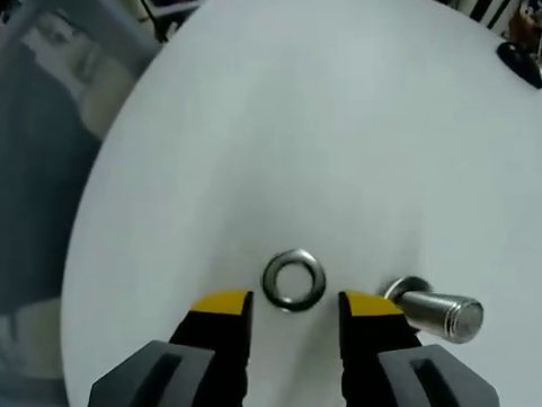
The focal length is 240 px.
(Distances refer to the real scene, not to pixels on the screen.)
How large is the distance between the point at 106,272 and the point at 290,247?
0.442 ft

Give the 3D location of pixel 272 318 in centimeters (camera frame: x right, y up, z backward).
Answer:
(0.0, -6.6, -12.6)

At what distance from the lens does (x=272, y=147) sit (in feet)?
0.502

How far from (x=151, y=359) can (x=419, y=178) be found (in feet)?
0.569

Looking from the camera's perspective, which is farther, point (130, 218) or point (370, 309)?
point (130, 218)

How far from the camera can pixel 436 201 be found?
134mm

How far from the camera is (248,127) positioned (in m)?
0.158

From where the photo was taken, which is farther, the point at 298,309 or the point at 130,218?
the point at 130,218

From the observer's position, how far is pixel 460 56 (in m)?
0.169

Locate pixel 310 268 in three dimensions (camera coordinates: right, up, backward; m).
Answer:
(0.022, -0.037, -0.132)

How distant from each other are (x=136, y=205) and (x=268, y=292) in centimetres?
10.7

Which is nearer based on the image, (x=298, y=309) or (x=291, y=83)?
(x=298, y=309)

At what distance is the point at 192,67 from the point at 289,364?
0.784 ft

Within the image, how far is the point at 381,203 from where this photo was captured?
0.138 m

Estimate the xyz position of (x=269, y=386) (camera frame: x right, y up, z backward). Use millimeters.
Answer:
(-3, -112, -115)

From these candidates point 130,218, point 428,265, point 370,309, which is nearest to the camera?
point 370,309

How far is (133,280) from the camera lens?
138 millimetres

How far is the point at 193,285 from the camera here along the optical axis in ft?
0.441

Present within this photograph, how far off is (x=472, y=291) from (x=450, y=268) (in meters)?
0.030

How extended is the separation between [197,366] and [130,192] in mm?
138

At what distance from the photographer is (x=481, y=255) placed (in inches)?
4.73

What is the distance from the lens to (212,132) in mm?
160

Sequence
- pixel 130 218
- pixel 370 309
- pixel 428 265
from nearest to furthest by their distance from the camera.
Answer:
pixel 370 309 → pixel 428 265 → pixel 130 218
